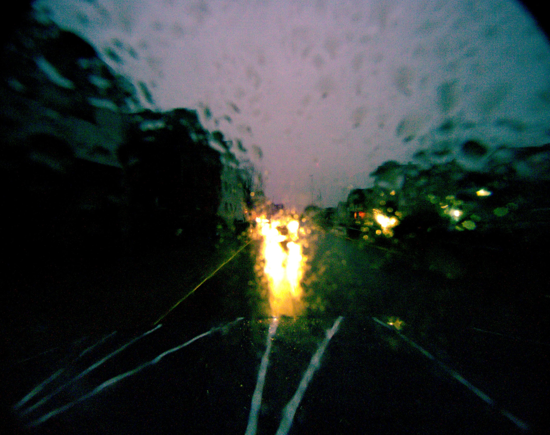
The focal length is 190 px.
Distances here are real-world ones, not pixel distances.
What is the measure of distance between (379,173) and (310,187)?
75.2 ft

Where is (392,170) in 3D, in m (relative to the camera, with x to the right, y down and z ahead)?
(25.33, -10.82, 42.12)

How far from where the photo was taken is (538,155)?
16.4 metres

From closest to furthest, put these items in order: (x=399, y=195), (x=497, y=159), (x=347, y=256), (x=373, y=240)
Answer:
(x=347, y=256) < (x=373, y=240) < (x=497, y=159) < (x=399, y=195)

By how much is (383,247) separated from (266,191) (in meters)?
15.0

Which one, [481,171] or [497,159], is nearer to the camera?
[497,159]

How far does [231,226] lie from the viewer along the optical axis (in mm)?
26463

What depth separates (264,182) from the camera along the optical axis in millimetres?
22011

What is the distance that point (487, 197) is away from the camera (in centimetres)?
1840

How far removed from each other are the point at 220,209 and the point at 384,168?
3798 cm

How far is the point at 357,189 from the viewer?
258 ft

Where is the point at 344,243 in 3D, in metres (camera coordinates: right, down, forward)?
(4.09, 1.43, 11.54)

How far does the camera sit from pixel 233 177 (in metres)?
27.4

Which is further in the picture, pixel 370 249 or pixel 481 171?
pixel 481 171

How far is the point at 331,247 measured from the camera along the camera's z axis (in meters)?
10.2

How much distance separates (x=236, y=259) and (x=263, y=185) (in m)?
15.0

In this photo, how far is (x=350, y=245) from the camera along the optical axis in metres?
10.7

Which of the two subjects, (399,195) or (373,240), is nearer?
(373,240)

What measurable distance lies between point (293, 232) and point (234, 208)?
15158mm

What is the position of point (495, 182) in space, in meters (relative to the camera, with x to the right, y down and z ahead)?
(19.85, -3.32, 17.46)

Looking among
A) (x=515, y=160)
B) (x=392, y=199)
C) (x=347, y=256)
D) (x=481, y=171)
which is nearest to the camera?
(x=347, y=256)

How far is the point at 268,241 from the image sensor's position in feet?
45.5

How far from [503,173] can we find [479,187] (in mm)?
1843
